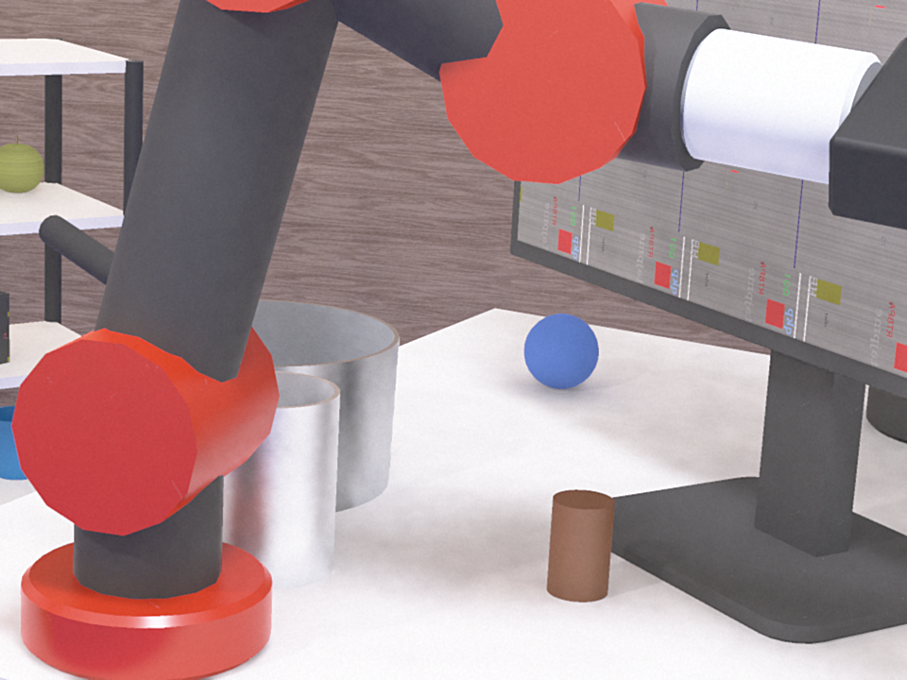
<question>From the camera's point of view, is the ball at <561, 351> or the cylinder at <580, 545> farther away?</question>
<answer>I think the ball.</answer>
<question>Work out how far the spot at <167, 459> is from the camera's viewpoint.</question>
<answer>Approximately 93.5 centimeters.</answer>
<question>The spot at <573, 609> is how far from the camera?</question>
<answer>Maybe 108.6 centimeters.</answer>
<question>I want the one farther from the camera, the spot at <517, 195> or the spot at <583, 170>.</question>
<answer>I'd go with the spot at <517, 195>.</answer>
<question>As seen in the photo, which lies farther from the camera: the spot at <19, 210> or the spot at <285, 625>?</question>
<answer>Looks like the spot at <19, 210>.</answer>
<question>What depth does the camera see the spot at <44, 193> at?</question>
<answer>It's roughly 235.9 centimeters from the lens.</answer>
